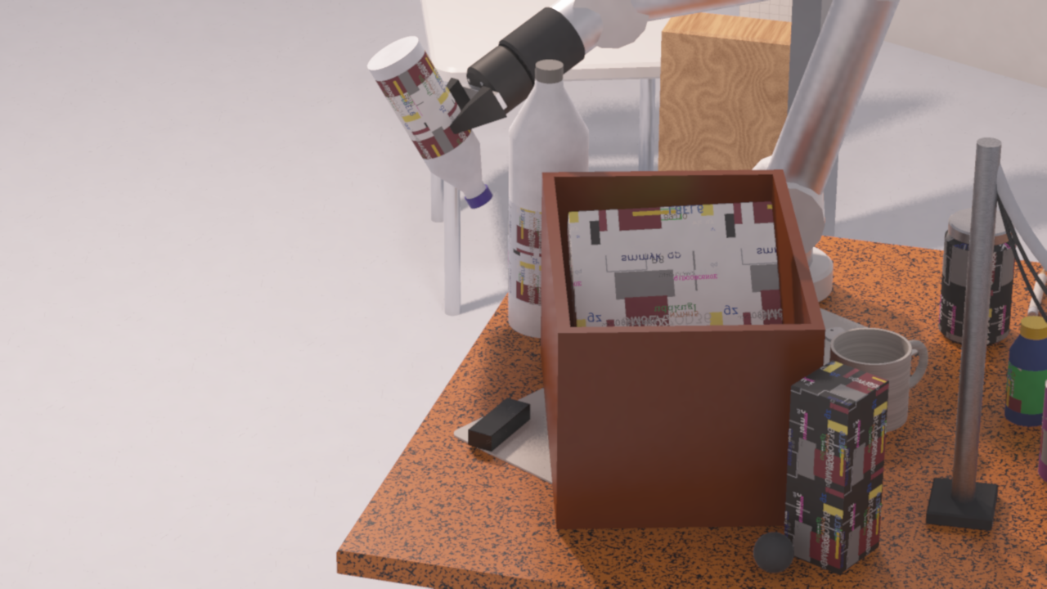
the box seen at [675, 266] depth estimate - 3.24 m
nearer item, the point at [716, 431] vs the point at [417, 307] - the point at [716, 431]
3D distance between the bottle seen at [430, 117] and the box seen at [675, 266] - 0.47 m
est. distance the point at [946, 272] to the point at [779, 51] - 1.43 m
camera-to-bottle seen at [430, 117] distance - 3.59 m
